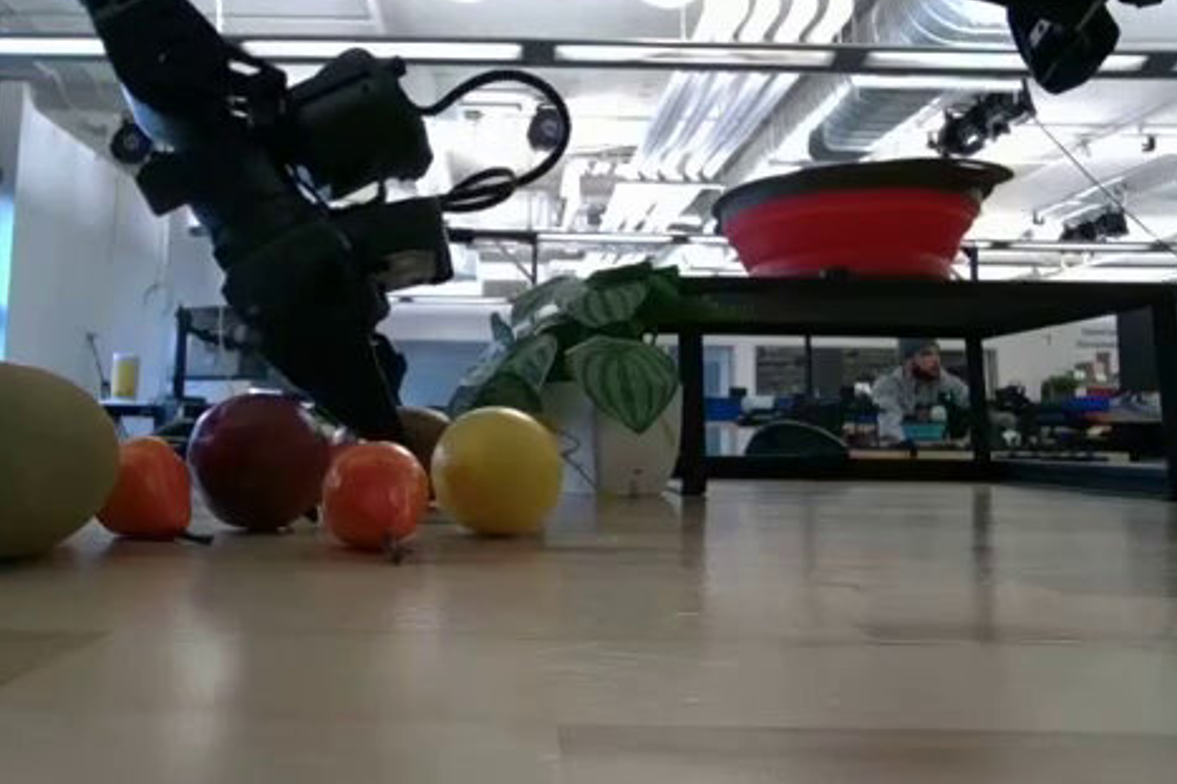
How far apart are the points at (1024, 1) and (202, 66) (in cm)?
40.5
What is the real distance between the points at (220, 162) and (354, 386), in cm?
15.0
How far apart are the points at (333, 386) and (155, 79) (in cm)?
18.7
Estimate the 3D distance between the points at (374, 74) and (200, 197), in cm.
11.8
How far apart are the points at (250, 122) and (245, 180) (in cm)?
5.6
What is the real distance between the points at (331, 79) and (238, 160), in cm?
7.7
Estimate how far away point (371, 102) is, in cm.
45.0
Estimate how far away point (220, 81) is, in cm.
42.0
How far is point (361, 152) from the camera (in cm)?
45.1
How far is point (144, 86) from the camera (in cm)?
41.8
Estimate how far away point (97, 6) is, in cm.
42.1
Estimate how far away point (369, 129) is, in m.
0.45
